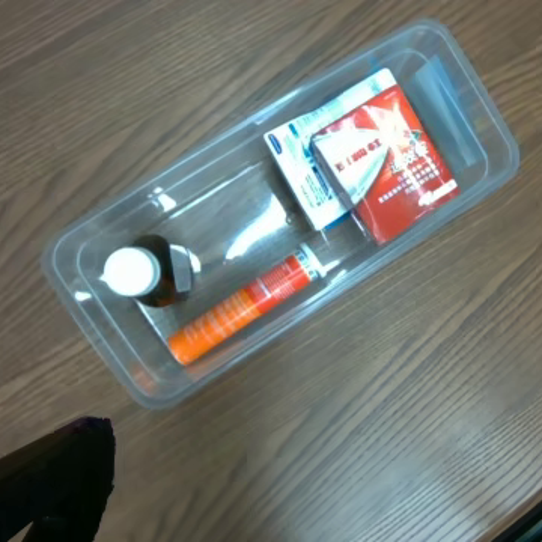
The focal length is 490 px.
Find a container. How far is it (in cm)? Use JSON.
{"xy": [214, 204], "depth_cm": 41.7}
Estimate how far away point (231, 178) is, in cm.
41.9
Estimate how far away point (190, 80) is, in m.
0.414
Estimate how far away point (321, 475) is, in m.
0.430
